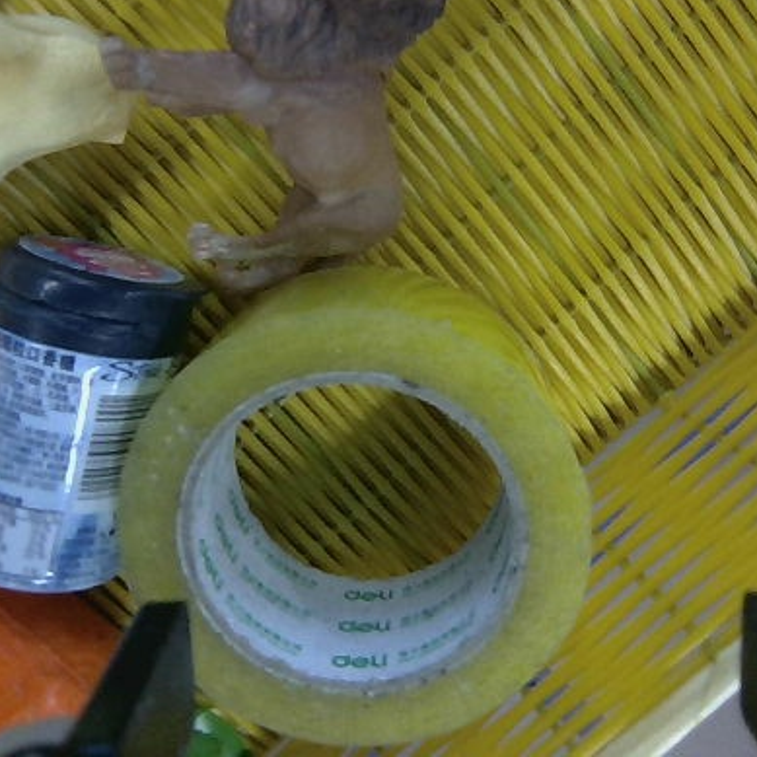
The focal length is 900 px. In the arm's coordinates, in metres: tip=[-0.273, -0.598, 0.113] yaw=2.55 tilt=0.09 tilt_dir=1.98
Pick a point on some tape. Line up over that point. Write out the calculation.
Tape: pixel (353, 504)
Where the gripper would land: (409, 439)
Offset right in the picture ≈ -0.017 m
Offset up in the picture ≈ -0.020 m
Picture right, in the arm's axes = (cos(yaw), sin(yaw)) = (cos(2.55), sin(2.55)) = (-0.830, 0.558)
Picture up, in the arm's axes = (-sin(yaw), cos(yaw)) = (-0.558, -0.830)
Move = offset right × picture right + offset up × picture up = -0.017 × (-0.830, 0.558) + (-0.020) × (-0.558, -0.830) = (0.025, 0.007) m
Goal = tip + move = (-0.273, -0.598) + (0.025, 0.007) = (-0.248, -0.591) m
Distance to move = √(0.025² + 0.007²) = 0.026 m
Lined up before the move (within 0.02 m)? 0.026 ≥ 0.02, so no
